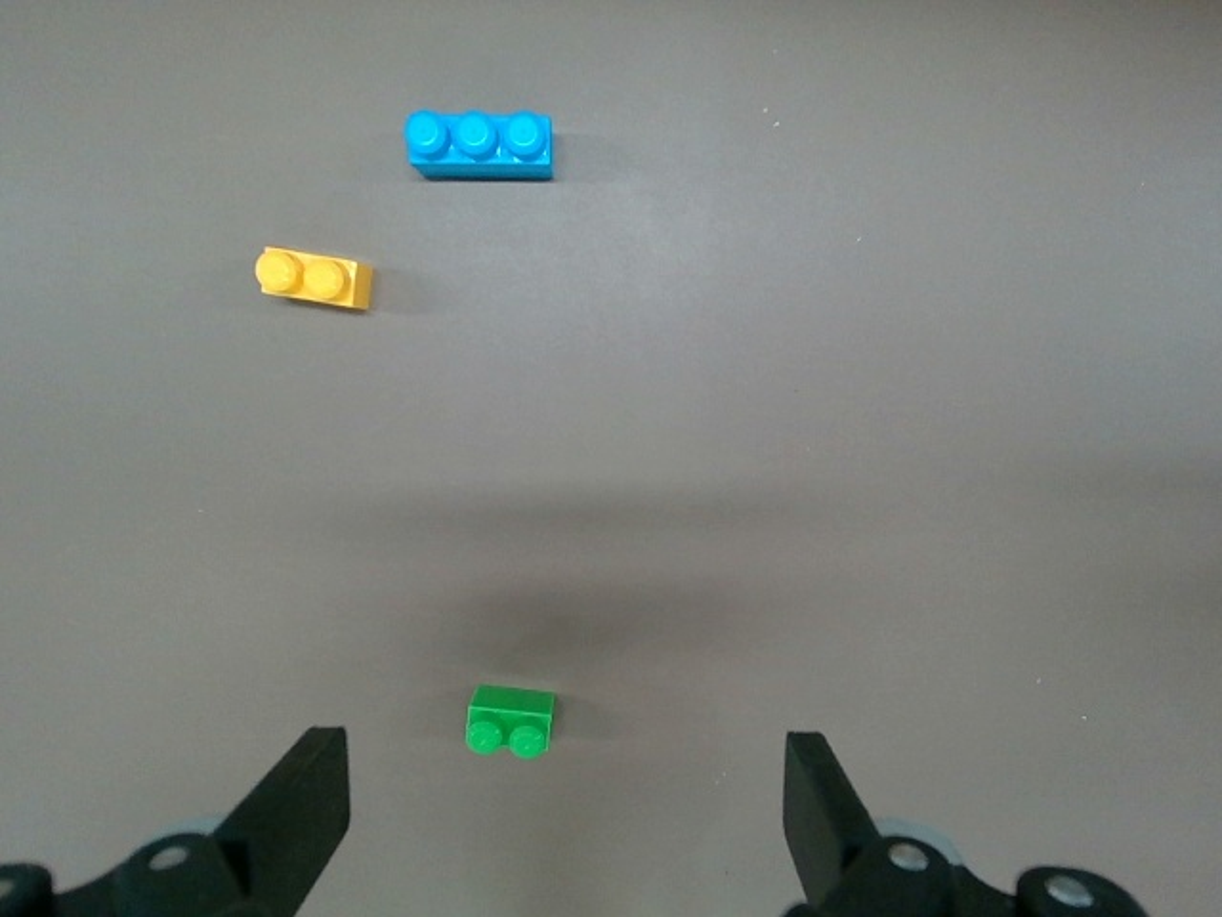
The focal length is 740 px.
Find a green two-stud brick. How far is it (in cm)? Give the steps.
Pixel: (512, 719)
Edge pixels: (466, 717), (551, 727)
Span in the image = sqrt((551 - 466)**2 + (727 - 717)**2) = 86 px
True span ~ 6.5 cm
Depth = focal length * true span / span in the image = 740 * 6.5 / 86 = 55.9 cm
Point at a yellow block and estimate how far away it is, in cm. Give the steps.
Pixel: (316, 281)
Edge pixels: (310, 303), (317, 254)
Span in the image = sqrt((317 - 310)**2 + (303 - 254)**2) = 49 px
True span ~ 3.3 cm
Depth = focal length * true span / span in the image = 740 * 3.3 / 49 = 49.8 cm
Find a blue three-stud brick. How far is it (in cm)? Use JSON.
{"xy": [480, 146], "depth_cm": 47.1}
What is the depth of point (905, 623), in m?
0.587
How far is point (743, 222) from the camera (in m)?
0.533
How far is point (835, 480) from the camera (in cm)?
56.7
